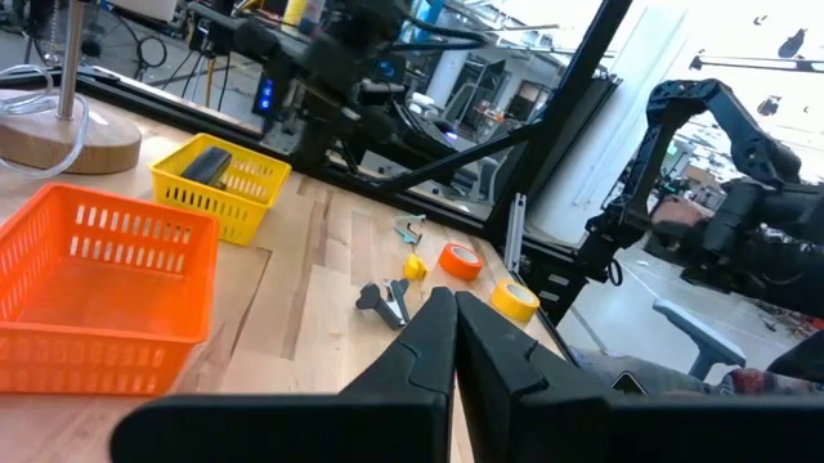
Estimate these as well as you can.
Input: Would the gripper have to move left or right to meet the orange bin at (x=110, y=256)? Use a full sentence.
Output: The lateral correction needed for the orange bin at (x=110, y=256) is to the left.
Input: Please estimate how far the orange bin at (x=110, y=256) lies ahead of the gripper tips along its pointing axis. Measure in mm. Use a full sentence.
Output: To be level with the orange bin at (x=110, y=256), the gripper must still advance 201 mm.
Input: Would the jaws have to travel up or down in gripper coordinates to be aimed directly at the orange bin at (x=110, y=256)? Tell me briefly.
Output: The gripper should go down.
